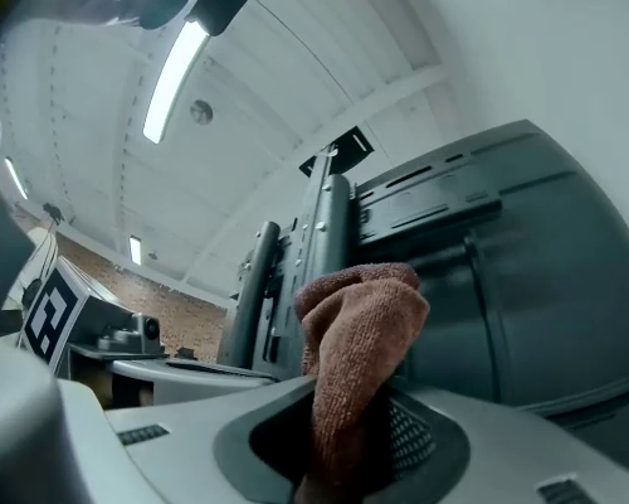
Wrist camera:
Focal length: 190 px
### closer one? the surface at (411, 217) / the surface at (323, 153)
surface at (411, 217)

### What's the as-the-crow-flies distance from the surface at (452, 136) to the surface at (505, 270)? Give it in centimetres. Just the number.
173.3

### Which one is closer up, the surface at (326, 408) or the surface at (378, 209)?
surface at (326, 408)

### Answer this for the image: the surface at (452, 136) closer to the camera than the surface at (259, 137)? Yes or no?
yes

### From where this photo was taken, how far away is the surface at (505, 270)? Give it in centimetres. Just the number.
16.7

